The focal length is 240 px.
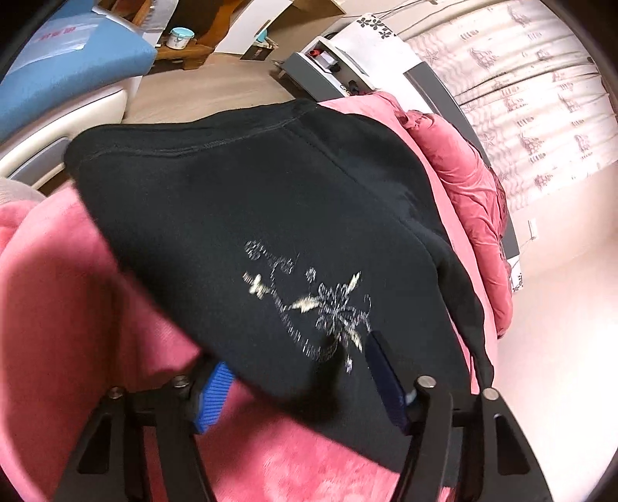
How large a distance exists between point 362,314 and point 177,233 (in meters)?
0.140

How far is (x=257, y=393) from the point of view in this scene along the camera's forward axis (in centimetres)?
11.6

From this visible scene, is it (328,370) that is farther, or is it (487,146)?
(487,146)

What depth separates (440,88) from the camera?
111.4 cm

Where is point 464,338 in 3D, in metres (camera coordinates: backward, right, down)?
(-0.379, 0.315, 0.135)

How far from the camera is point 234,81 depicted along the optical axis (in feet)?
3.131

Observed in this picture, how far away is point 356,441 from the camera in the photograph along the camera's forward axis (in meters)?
0.142

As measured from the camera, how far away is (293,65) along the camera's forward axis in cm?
112.1

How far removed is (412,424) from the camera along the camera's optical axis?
6.1cm

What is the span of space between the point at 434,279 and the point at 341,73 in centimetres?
175.4

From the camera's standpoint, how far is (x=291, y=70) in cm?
114.7

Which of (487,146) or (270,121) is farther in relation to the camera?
(487,146)

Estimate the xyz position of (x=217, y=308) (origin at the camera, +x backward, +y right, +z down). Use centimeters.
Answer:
(-10.9, -4.2, 1.9)

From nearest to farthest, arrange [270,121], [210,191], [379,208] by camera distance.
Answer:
1. [210,191]
2. [270,121]
3. [379,208]

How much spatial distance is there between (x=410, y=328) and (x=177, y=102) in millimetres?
1062

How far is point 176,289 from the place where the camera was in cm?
10.0

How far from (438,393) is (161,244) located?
0.131 metres

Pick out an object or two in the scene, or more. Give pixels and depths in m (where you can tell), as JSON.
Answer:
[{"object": "pink bed cover", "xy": [58, 309]}, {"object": "crumpled pink duvet", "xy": [471, 192], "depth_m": 0.965}, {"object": "patterned curtain", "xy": [522, 96]}, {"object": "blue-cushioned seat", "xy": [69, 57]}]
